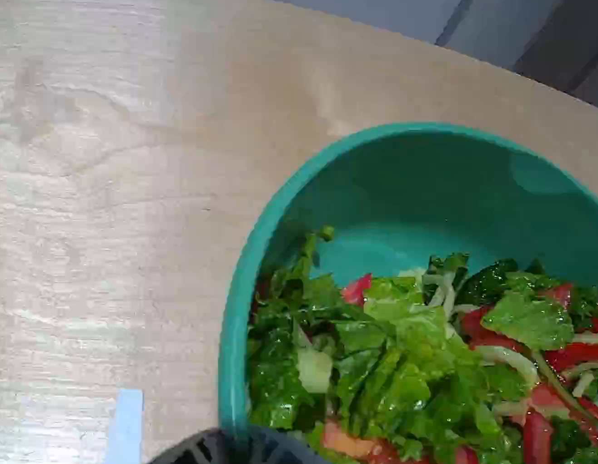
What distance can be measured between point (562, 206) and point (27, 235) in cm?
26.1

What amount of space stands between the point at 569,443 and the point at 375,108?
0.834 ft

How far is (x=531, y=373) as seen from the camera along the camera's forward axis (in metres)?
0.188

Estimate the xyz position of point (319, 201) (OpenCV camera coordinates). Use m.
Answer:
(0.008, -0.013, 0.180)

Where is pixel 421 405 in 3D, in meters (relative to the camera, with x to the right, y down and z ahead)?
(0.042, 0.056, 0.142)

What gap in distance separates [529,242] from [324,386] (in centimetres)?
15.1

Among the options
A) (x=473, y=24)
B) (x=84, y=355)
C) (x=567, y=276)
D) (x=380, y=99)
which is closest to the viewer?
(x=84, y=355)

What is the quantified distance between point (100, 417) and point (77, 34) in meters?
0.255

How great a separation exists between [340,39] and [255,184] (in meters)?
0.191

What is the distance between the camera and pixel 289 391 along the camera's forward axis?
5.32 inches

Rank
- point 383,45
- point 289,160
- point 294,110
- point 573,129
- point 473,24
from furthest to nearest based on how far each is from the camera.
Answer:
point 473,24
point 573,129
point 383,45
point 294,110
point 289,160

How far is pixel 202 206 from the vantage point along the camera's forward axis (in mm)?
239

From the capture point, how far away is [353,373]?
0.469 ft

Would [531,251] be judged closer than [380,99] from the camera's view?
Yes

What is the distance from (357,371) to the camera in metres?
0.144

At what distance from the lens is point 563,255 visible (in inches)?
8.95

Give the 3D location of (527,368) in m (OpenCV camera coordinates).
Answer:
(0.101, 0.057, 0.189)

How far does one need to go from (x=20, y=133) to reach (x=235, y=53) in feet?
0.535

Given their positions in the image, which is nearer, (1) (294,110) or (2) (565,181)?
(2) (565,181)

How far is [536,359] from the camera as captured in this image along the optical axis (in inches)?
7.64

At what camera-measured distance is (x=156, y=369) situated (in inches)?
7.10

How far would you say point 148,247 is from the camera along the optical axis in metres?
0.214
